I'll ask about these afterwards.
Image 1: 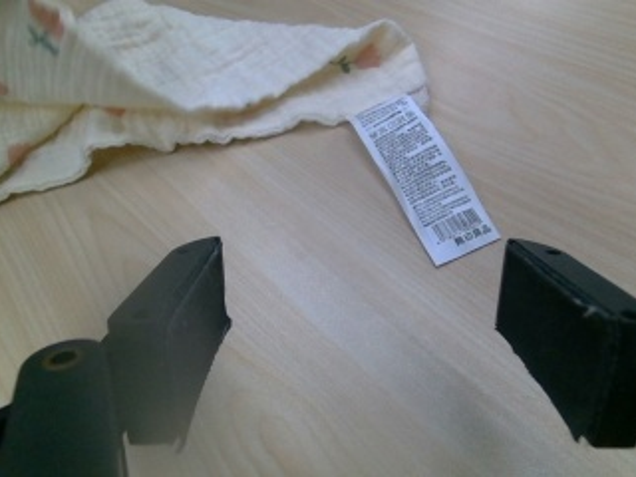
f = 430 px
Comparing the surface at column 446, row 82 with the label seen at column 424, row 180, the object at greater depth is the surface at column 446, row 82.
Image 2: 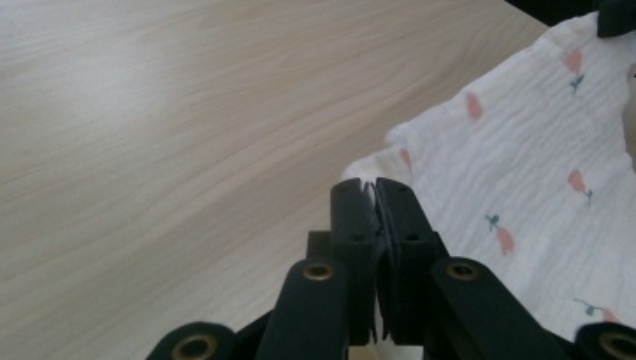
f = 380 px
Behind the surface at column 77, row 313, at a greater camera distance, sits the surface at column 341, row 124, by 11 centimeters.
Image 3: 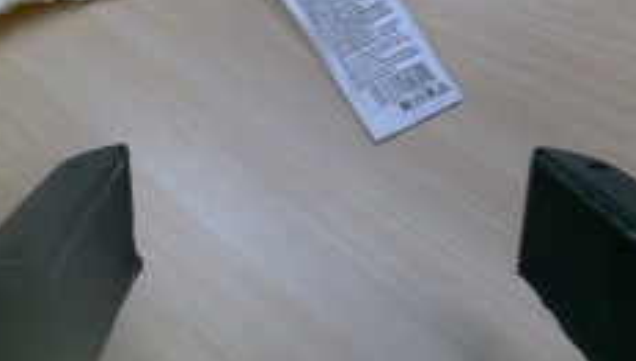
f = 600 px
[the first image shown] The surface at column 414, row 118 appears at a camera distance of 19 centimeters.
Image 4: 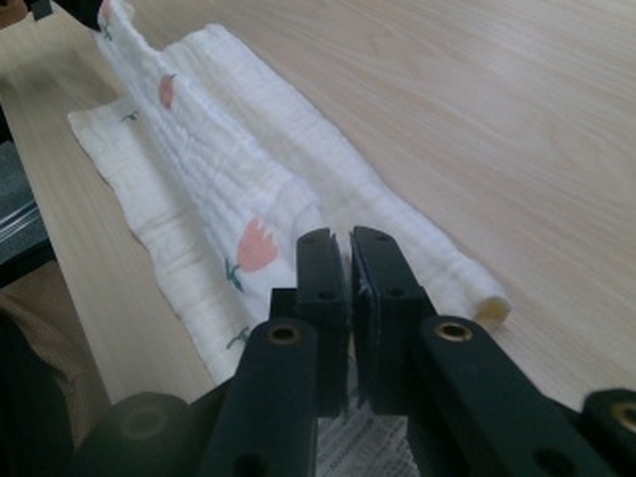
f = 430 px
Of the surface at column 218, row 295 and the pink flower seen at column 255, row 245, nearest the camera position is the pink flower seen at column 255, row 245.
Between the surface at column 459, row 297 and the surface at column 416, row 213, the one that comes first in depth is the surface at column 459, row 297.
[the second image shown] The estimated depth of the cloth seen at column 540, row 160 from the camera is 23 centimeters.
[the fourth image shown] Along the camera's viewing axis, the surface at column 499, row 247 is 19 centimeters out.
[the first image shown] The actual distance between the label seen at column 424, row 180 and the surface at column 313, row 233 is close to 5 centimeters.
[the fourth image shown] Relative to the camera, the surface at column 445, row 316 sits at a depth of 7 centimeters.
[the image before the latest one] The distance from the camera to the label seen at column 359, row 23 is 18 centimeters.
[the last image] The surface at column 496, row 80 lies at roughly 25 centimeters from the camera.
